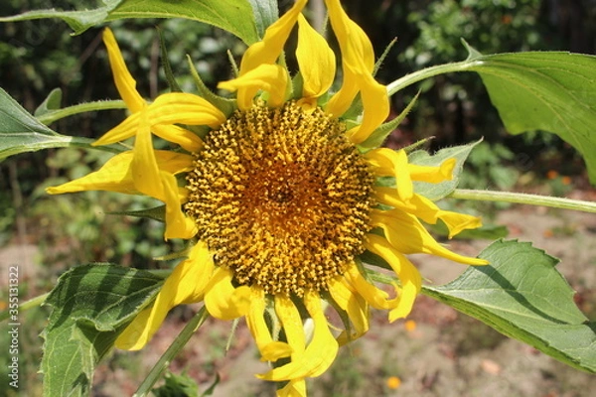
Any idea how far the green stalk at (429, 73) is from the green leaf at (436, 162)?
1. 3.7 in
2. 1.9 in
2. 1.9 in
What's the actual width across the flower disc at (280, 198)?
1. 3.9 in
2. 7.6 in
1. 3.9 in
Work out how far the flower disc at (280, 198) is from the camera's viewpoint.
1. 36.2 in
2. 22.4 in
2. 22.4 in
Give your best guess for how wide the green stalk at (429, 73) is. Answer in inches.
0.2 in
